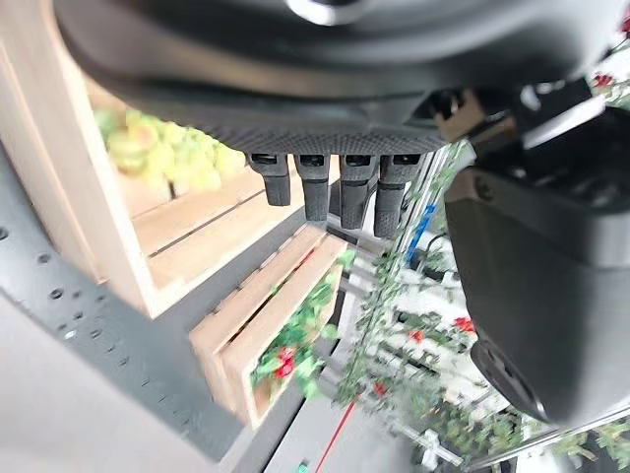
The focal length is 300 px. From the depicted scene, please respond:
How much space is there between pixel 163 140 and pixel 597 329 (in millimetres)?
364

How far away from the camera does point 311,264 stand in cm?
73.0

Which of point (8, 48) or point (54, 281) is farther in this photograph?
point (54, 281)

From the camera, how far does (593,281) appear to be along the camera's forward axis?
0.067 metres

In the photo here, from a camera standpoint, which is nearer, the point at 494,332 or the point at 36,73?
the point at 494,332

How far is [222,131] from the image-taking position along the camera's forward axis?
71 mm

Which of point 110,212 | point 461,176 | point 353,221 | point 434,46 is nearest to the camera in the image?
point 434,46

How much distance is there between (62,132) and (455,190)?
0.788 ft

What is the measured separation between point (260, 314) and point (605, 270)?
592mm

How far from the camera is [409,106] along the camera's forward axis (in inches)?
2.40

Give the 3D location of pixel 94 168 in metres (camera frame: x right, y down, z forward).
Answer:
(-0.156, -0.051, 0.199)

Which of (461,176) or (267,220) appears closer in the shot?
(461,176)

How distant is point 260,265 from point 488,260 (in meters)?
0.659

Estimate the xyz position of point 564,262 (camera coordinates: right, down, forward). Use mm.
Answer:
(52, 4, 67)

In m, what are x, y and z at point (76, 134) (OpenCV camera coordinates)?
(-0.158, -0.069, 0.186)

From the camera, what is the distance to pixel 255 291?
64.5 cm

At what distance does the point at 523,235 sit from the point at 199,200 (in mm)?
434

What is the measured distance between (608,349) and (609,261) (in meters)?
0.029

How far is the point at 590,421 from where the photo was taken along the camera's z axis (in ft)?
0.313

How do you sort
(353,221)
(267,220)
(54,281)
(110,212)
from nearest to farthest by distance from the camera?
(353,221) < (110,212) < (54,281) < (267,220)

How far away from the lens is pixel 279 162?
124mm

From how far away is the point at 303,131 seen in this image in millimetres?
70

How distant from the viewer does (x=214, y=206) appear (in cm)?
42.6
